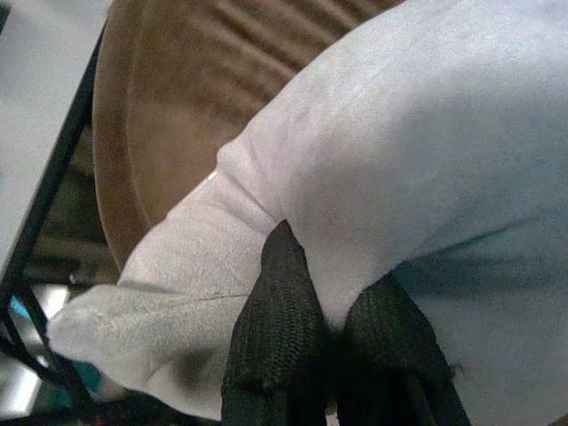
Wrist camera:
> How far into the scene is the point at <426, 104>, counting from the camera?
7.2 cm
> How far into the scene is the point at <264, 175>, counting from the camera?
10.8 cm
> How far into the scene is the point at <223, 294>, counting from the camera?
9.5 cm
> How far into the scene is the point at <95, 323>, counting from the camera?
8.2 cm
> How far into the scene is the point at <403, 144>, counting from the camera?
6.8 cm
